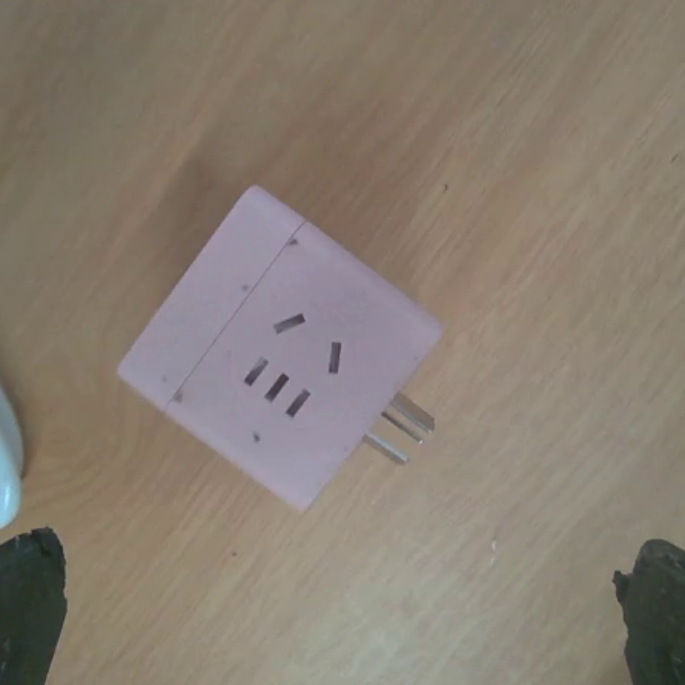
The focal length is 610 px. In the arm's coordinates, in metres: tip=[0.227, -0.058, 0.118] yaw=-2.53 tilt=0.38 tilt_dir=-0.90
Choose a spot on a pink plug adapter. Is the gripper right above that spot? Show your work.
Pink plug adapter: at (280, 346)
Where the gripper would land: (350, 481)
Error right in the image ≈ -0.016 m
Error up in the image ≈ 0.032 m
Image right, in the arm's axes = (cos(yaw), sin(yaw)) = (cos(-2.53), sin(-2.53)) = (-0.819, -0.574)
Image up, in the arm's axes = (-sin(yaw), cos(yaw)) = (0.574, -0.819)
Move = error right × image right + error up × image up = -0.016 × (-0.819, -0.574) + 0.032 × (0.574, -0.819) = (0.031, -0.017) m
New position = tip + move = (0.227, -0.058) + (0.031, -0.017) = (0.258, -0.075) m
Length of the move = √(0.031² + (-0.017)²) = 0.035 m
Lined up (within 0.02 m)? 0.035 ≥ 0.02, so no
